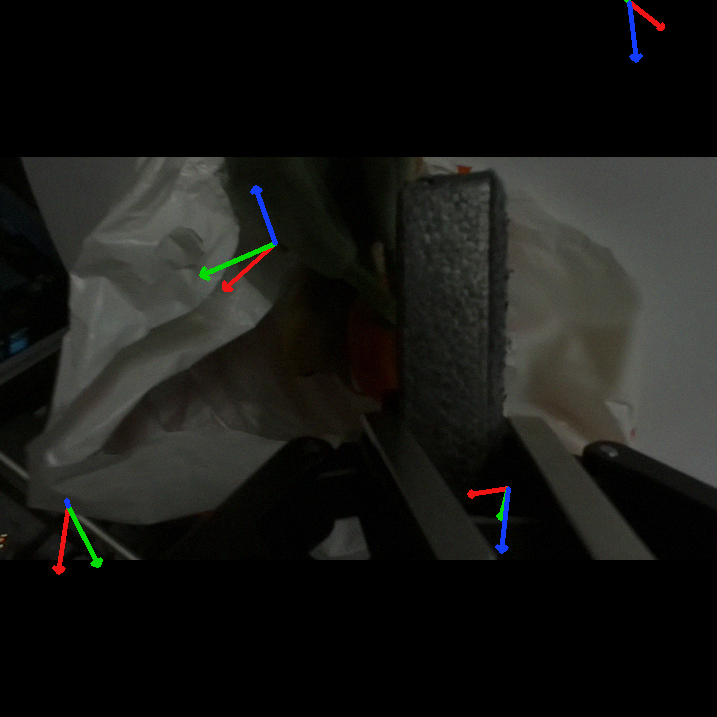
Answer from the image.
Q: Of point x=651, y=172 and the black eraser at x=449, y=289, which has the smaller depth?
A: The black eraser at x=449, y=289.
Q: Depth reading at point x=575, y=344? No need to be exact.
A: 268 millimeters.
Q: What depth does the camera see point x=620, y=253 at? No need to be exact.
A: 247 millimeters.
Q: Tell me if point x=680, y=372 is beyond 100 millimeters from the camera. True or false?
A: True.
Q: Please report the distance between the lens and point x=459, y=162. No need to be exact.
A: 253 millimeters.
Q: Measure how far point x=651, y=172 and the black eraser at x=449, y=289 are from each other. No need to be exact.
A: 180 millimeters.
